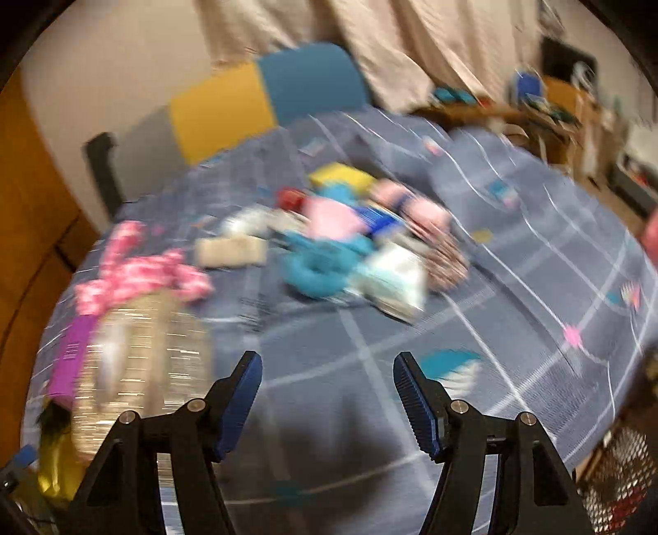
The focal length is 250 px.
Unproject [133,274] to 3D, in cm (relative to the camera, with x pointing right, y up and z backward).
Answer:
(-22.5, 1.5, -23.1)

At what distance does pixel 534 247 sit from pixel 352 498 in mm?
360

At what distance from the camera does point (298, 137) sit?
62.2 cm

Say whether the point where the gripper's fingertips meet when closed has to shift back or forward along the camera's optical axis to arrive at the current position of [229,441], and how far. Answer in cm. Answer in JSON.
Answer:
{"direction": "back", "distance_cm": 6.1}

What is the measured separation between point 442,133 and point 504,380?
64.8 cm

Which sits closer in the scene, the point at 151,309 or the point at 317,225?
the point at 151,309

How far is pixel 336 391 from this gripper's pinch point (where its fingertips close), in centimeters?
10.0

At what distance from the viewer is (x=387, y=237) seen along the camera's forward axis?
0.30 meters

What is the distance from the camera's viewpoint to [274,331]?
0.27m

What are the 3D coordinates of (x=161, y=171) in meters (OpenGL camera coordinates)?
(-0.671, 0.473, -0.788)

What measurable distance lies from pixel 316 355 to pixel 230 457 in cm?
13.3

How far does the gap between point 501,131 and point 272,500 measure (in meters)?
1.34

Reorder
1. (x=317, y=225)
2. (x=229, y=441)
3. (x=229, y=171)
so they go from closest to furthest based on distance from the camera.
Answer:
(x=229, y=441), (x=317, y=225), (x=229, y=171)

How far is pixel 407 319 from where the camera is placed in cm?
23.8

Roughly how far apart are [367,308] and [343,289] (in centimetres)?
3.3

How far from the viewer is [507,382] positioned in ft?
0.56

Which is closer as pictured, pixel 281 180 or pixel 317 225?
pixel 317 225

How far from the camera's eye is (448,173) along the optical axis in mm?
356

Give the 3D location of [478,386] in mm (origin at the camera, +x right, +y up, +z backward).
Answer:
(132, -86, -179)

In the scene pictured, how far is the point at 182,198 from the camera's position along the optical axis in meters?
0.61

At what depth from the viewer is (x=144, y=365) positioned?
14.1cm

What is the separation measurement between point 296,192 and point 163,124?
0.82 m

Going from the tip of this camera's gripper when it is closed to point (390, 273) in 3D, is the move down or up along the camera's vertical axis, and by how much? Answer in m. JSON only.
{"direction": "up", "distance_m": 0.051}

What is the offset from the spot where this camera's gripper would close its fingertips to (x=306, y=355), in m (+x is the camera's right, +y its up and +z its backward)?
(-0.021, -0.030, -0.114)

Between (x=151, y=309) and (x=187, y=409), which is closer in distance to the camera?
(x=187, y=409)

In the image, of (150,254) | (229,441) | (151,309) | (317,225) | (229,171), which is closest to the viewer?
(229,441)

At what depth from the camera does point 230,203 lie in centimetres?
56.6
